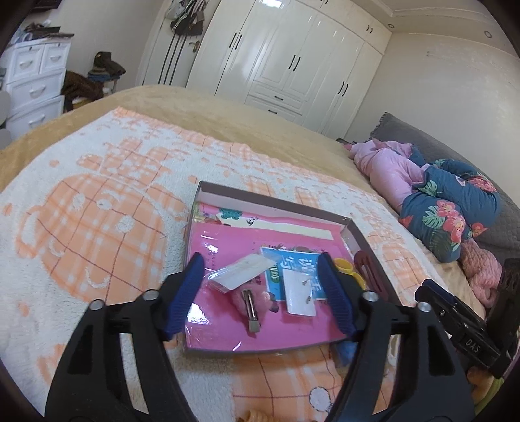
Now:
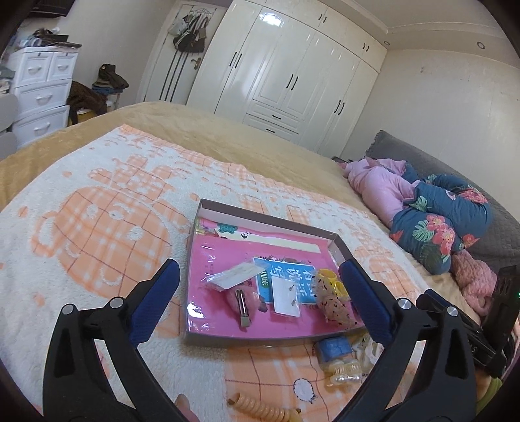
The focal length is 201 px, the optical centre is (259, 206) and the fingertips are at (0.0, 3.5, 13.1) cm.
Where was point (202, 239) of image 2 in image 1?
[202, 228]
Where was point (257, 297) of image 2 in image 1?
[267, 297]
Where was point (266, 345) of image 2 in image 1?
[277, 352]
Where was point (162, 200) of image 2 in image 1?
[157, 184]
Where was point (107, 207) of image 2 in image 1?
[95, 196]
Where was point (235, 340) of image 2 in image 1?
[241, 352]
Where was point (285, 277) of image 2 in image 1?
[297, 269]
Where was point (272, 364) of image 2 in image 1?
[286, 373]
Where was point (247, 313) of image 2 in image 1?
[256, 316]
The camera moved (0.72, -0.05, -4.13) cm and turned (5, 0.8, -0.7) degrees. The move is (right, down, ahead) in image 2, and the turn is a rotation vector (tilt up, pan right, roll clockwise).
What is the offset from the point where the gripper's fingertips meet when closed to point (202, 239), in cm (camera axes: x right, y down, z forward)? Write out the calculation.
Match in image 1: (202, 228)
Lens distortion: small
With the camera's turn undone = (202, 228) rotated by (-5, -0.8, 0.7) degrees = (198, 245)
Parallax in y = 245 - 239 = 6 px, too small to triangulate
Depth ≈ 29.6 cm
Right of the camera ≈ -8.8 cm
Down from the camera ≈ 5.0 cm
Offset = (right, down, depth) - fingertips = (-8.8, 5.0, 29.6) - (0.0, 3.5, 13.1) = (-8.8, 1.5, 16.5) cm
Is that point where the fingertips would close? no
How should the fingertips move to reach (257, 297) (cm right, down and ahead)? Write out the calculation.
Match in image 1: (267, 297)
Lens distortion: small
With the camera's turn undone = (267, 297) rotated by (-5, -0.8, 0.7) degrees = (263, 319)
Parallax in y = 319 - 297 = 22 px
Pixels from centre = 319 - 206 = 113 px
Depth = (focal length · move down - pixels from centre · move ahead) / parallax = (201 · (-0.05) - 113 · (-4.13)) / 22 = (-10.05 - (-466.69)) / 22 = 456.64 / 22 = 20.8 cm
Right of the camera ≈ -0.3 cm
Down from the camera ≈ 10.1 cm
Offset = (right, down, depth) - fingertips = (-0.3, 10.1, 20.8) - (0.0, 3.5, 13.1) = (-0.3, 6.6, 7.7) cm
Is that point where the fingertips would close? no
